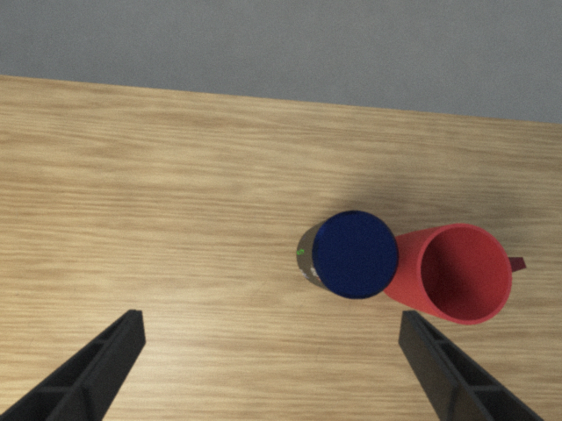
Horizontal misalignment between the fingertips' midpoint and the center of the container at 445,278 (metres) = 0.172 m
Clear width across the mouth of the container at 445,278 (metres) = 0.079 m
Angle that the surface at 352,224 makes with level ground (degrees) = 0 degrees
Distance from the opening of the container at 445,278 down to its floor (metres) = 0.101 m
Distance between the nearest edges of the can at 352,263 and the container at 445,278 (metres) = 0.017 m
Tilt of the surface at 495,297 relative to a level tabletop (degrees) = 90 degrees
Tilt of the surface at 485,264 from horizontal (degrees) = 90 degrees
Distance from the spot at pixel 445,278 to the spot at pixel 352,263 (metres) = 0.166 m
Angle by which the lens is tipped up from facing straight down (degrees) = 10 degrees
